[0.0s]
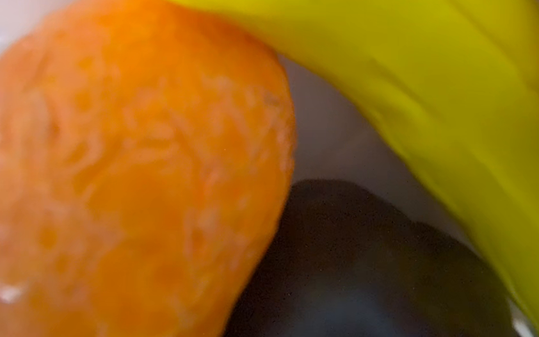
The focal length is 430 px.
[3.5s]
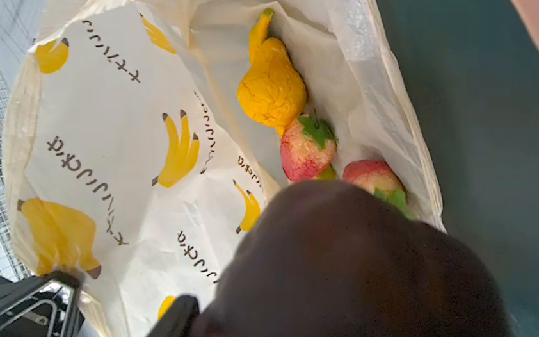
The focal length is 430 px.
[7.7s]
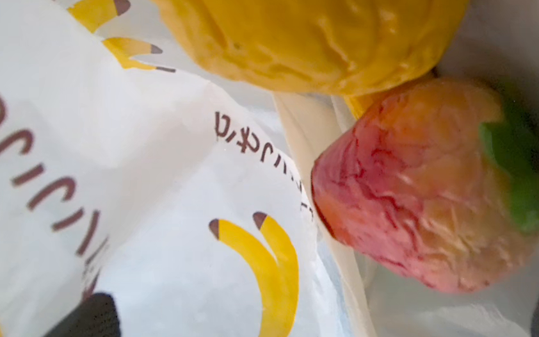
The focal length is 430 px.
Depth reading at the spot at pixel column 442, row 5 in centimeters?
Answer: 7.2 cm.
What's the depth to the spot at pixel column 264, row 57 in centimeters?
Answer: 7.4 cm.
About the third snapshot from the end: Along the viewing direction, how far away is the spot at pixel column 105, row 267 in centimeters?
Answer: 5.8 cm.
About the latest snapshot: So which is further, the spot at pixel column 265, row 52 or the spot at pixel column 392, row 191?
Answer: The spot at pixel column 392, row 191.
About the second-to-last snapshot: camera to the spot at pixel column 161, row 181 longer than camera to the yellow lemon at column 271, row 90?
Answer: No.
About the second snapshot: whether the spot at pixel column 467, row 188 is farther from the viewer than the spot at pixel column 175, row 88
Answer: No.
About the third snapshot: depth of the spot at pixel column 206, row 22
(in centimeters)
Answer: 7.3 cm.
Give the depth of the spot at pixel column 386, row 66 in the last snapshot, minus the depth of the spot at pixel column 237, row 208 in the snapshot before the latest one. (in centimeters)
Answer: -35.4 cm.
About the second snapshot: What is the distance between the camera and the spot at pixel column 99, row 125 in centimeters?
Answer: 30.5 cm.
